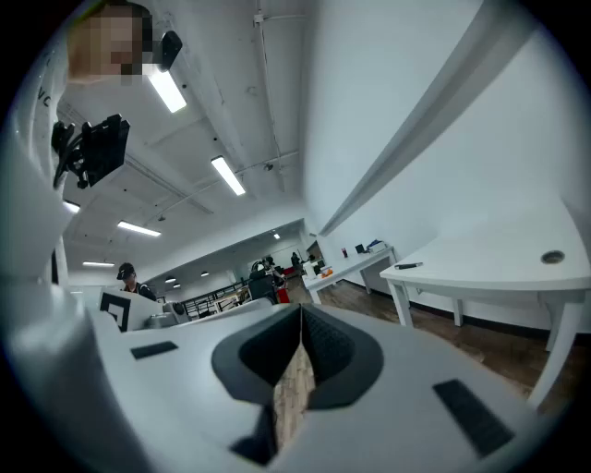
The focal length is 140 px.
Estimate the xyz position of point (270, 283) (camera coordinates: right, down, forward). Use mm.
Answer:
(-511, 857, 2368)

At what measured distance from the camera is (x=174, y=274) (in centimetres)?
468.3

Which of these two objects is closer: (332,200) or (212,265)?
(332,200)

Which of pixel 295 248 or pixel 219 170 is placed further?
pixel 295 248

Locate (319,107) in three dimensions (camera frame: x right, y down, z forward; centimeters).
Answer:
(24.1, -153.1, 132.2)

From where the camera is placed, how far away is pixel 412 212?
0.962 meters

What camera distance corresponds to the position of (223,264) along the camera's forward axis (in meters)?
4.917

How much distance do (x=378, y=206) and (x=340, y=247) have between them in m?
1.725

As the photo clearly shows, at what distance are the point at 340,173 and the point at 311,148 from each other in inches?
34.93

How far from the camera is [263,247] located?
519.1 centimetres

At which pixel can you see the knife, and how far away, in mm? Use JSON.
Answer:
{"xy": [408, 266], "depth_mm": 568}

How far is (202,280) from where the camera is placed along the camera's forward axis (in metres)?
4.743

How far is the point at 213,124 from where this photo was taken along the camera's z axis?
1.612 metres

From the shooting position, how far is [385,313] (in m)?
1.421

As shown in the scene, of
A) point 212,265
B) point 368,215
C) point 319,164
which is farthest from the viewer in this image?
point 212,265

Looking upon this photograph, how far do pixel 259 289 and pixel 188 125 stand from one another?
10.040ft

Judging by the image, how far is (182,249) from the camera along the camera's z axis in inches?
152.76

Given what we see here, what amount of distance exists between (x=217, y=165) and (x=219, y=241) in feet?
8.683

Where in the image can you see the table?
(499, 267)
